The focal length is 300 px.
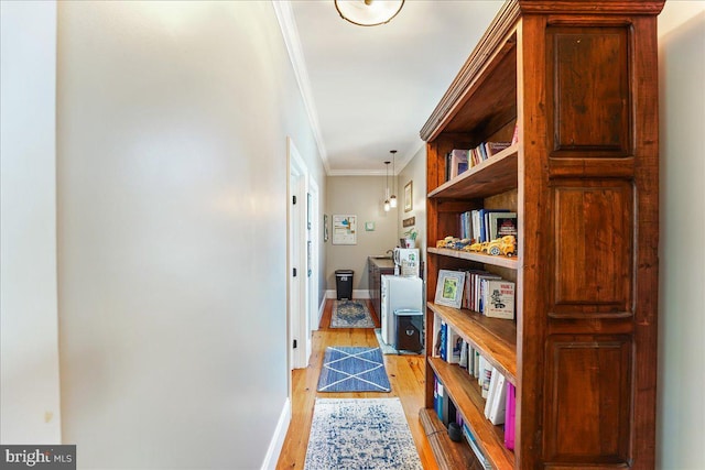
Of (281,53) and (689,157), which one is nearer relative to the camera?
(689,157)

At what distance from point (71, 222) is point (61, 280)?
0.09 meters

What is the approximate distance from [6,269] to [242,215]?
889 millimetres

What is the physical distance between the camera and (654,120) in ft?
3.01

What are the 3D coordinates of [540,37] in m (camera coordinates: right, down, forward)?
(0.57, -0.60, 0.93)

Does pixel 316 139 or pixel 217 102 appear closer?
pixel 217 102

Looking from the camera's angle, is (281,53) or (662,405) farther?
(281,53)

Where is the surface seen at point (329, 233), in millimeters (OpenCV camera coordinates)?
(-459, -22, 6191)

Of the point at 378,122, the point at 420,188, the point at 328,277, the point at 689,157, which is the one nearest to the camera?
the point at 689,157

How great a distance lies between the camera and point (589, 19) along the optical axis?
929mm

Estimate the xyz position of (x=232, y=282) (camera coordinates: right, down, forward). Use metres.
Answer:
(-0.46, 0.18, 1.17)

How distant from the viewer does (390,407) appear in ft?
7.63

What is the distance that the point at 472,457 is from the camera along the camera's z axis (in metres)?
1.68

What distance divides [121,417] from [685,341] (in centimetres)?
145

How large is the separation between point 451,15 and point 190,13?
5.28 ft

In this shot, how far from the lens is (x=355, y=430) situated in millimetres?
2062

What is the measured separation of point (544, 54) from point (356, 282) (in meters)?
5.54

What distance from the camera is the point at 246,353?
4.29 feet

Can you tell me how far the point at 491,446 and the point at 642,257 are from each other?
0.88m

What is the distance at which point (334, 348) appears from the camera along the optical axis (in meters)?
3.51

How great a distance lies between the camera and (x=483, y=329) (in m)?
1.46

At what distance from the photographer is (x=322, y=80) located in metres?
2.64

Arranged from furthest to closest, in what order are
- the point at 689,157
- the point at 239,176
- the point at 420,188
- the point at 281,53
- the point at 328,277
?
the point at 328,277 → the point at 420,188 → the point at 281,53 → the point at 239,176 → the point at 689,157
